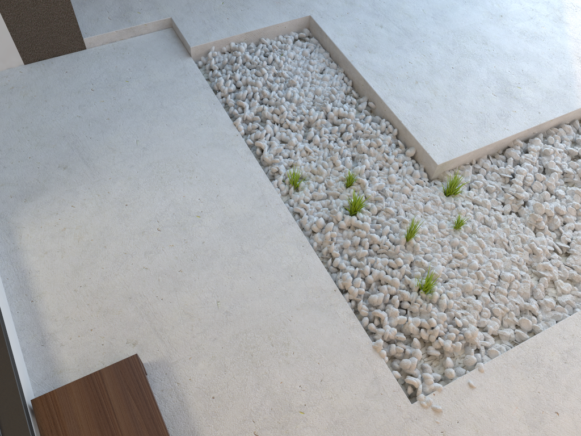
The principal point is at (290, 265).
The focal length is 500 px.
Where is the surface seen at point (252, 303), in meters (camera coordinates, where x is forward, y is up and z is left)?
(1.92, -0.15, 0.15)

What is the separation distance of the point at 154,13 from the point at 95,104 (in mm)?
682

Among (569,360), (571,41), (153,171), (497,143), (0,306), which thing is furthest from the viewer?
(571,41)

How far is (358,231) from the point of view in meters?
2.10

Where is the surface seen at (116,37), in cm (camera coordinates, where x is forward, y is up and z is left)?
(262, 119, 91)

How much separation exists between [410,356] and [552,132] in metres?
1.48

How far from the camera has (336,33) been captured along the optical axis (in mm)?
2695

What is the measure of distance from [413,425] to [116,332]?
3.63ft

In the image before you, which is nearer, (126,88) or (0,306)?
(0,306)

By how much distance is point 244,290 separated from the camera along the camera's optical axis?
195 centimetres

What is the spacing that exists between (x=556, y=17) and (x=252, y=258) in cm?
236

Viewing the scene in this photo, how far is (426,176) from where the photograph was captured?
233 cm

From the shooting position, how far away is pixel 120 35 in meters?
2.63

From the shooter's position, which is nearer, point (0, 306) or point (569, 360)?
point (0, 306)

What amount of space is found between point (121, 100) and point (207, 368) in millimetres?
1430

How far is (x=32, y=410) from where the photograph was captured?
161cm

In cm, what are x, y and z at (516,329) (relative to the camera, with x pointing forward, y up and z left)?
(197, -25, -89)

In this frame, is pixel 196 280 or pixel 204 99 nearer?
pixel 196 280

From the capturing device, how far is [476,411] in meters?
1.76

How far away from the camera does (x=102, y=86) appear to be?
246 centimetres

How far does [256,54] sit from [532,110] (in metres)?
1.43

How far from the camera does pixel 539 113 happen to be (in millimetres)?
2474

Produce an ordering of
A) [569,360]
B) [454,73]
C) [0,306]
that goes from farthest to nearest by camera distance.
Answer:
[454,73] > [569,360] > [0,306]
